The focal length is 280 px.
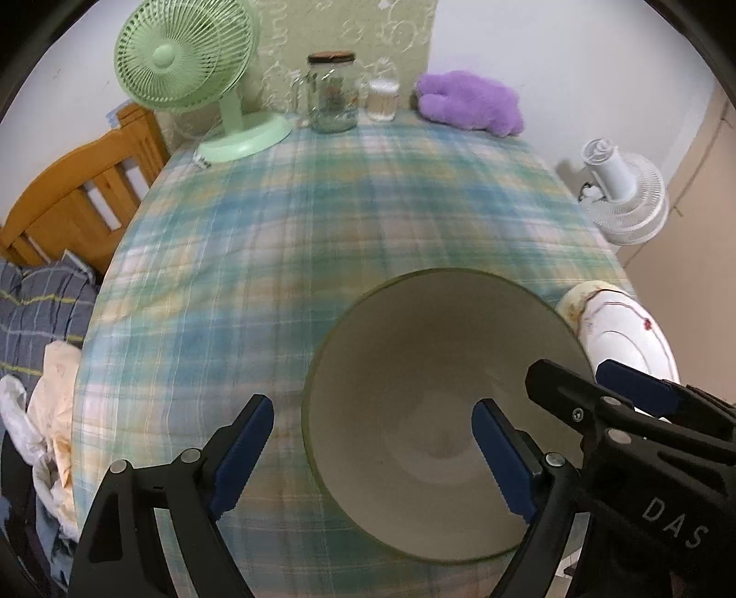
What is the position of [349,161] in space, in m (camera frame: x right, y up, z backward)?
(-0.029, 0.219, -0.344)

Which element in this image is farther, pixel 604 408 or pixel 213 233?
pixel 213 233

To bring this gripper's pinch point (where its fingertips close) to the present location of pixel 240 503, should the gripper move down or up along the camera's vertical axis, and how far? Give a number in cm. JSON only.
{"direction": "down", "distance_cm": 9.6}

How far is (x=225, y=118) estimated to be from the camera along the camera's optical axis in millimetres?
332

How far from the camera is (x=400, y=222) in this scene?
28.6 centimetres

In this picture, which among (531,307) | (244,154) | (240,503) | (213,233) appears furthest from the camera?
(244,154)

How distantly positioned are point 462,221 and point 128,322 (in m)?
0.384

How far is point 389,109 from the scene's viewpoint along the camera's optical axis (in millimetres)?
405

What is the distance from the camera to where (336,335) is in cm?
11.9

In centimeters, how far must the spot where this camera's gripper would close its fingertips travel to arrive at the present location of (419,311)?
4.6

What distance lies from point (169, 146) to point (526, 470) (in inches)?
29.39

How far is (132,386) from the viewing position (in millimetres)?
185

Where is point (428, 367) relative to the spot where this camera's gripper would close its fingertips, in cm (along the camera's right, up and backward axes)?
(3.0, 1.1, -1.4)

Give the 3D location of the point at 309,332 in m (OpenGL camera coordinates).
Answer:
(-0.049, -0.009, -0.222)

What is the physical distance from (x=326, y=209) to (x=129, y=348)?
0.256m

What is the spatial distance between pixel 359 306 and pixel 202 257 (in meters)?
0.225

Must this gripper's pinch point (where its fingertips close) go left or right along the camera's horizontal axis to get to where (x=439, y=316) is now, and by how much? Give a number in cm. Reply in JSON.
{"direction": "right", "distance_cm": 3.4}

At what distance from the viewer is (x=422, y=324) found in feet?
0.455

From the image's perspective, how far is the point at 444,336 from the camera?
142 mm

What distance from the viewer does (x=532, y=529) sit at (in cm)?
4.5

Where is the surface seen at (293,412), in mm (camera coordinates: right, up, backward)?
(-56, -66, -192)

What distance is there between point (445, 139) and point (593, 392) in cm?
47.2

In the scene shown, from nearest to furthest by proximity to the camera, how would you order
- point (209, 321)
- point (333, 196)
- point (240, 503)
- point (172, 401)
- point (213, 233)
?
point (240, 503) → point (172, 401) → point (209, 321) → point (213, 233) → point (333, 196)

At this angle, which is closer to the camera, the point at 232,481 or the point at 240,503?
the point at 232,481

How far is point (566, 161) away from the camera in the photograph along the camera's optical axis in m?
0.582

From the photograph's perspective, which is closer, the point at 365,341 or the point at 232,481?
the point at 232,481

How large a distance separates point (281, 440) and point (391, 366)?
0.106 m
